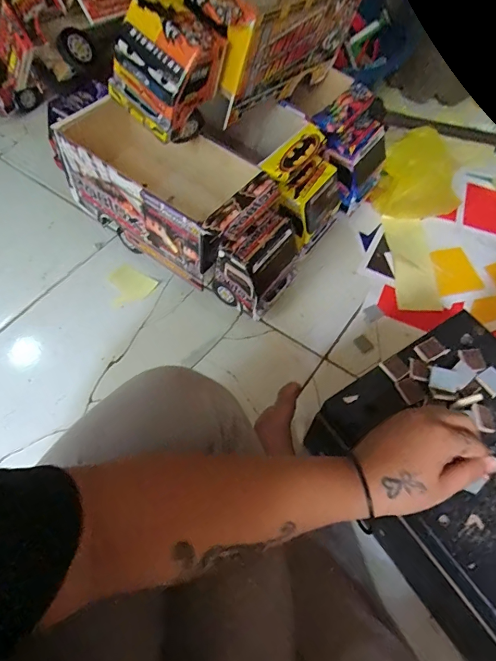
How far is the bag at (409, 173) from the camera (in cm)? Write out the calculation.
Opposite edges: (414, 128), (414, 219)
True size ~ 14.9 cm
Apparent size = 219 - 128 = 91 px
Focal length ~ 410 px
Depth = focal length * true size / apparent size = 410 * 14.9 / 91 = 67.1 cm
